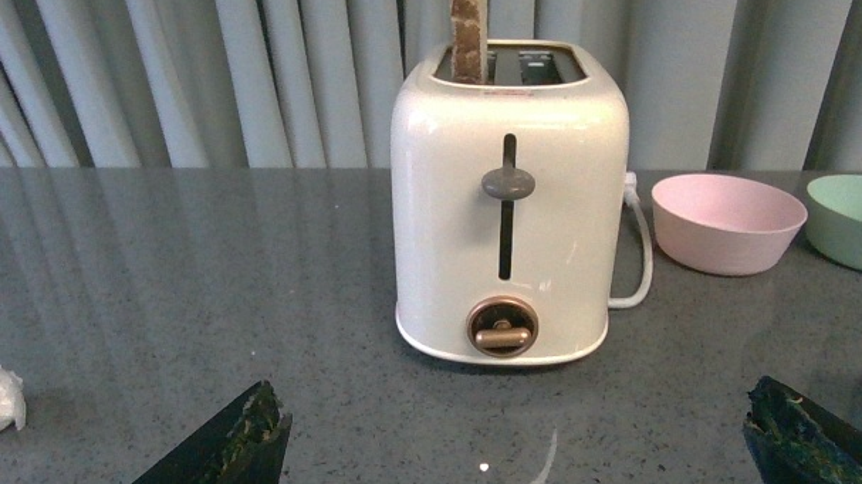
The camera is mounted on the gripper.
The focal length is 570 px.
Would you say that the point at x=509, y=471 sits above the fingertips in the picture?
No.
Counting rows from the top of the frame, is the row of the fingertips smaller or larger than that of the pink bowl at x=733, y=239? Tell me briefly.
The row number is larger for the fingertips.
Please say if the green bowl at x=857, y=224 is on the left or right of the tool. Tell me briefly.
Right, no doubt.
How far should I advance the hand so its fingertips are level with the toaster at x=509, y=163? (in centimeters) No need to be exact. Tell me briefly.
About 18 centimeters.
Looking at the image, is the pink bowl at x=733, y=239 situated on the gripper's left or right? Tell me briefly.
Should be right.
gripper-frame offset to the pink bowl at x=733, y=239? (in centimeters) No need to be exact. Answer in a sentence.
Move 20 centimeters to the right, 12 centimeters down and 29 centimeters forward.
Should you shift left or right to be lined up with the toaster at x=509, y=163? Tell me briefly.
Right, no doubt.
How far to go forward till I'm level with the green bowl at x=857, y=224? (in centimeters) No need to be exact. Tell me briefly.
Estimated 31 centimeters.
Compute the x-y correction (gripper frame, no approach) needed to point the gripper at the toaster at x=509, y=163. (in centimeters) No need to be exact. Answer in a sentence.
It's 2 centimeters to the right and 2 centimeters down in the gripper's frame.
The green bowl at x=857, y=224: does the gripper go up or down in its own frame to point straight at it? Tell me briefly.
Shift down.
